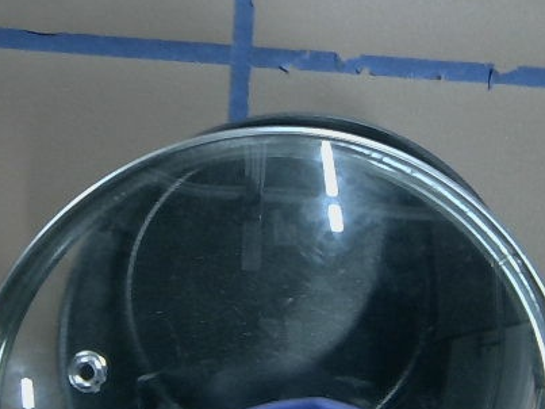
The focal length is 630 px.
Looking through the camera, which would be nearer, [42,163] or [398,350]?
[398,350]

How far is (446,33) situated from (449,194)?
4.79 inches

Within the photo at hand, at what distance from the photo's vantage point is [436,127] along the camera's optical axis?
0.318 m

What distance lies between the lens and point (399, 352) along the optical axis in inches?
10.49

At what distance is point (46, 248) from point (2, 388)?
0.051 m

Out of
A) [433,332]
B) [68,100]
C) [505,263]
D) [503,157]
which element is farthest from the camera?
[503,157]

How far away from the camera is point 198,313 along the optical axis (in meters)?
0.259

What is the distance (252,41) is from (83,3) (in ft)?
0.276

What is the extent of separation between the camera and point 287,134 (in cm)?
22.7

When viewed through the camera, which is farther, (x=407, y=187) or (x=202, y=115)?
(x=202, y=115)

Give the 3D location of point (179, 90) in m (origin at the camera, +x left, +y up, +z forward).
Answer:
(0.046, 0.056, 0.305)

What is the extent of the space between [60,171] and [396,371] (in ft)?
0.593

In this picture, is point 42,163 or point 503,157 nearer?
point 42,163

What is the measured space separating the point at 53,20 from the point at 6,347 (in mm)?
161

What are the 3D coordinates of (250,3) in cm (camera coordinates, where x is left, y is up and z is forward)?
(1.1, 9.9, 30.4)

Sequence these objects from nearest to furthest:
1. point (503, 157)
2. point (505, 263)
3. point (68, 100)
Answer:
point (505, 263), point (68, 100), point (503, 157)

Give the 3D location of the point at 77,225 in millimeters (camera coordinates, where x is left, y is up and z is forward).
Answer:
(68, -7, 217)

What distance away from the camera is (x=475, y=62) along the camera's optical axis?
1.039 feet

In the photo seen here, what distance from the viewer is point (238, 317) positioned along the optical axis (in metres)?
0.261

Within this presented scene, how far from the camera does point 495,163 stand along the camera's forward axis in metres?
0.323

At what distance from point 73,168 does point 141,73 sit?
5.7 cm

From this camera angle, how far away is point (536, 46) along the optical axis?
0.318 m

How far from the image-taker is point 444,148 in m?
0.320
